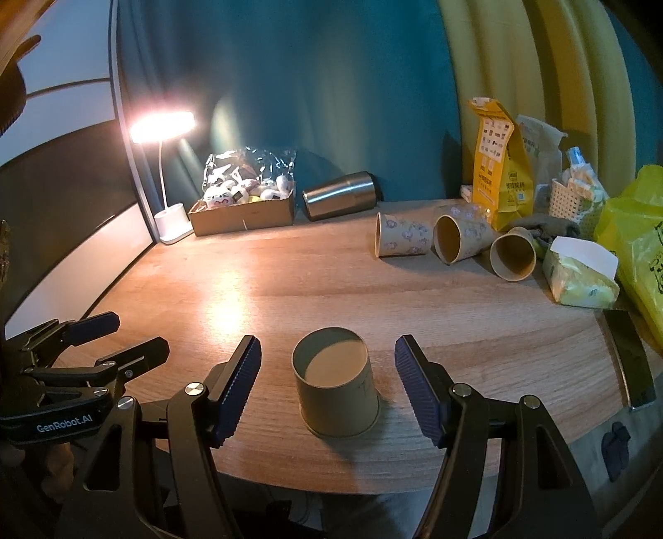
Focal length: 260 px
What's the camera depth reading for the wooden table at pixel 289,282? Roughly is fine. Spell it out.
thirty-nine centimetres
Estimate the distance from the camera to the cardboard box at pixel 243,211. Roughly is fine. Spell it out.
fifty-four centimetres
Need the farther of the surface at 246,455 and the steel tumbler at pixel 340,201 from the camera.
the steel tumbler at pixel 340,201
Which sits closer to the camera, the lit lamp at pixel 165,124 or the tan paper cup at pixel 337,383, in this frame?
the tan paper cup
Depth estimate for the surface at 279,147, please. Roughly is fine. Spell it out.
fifty-seven centimetres
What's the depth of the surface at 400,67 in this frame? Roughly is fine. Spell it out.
forty-four centimetres
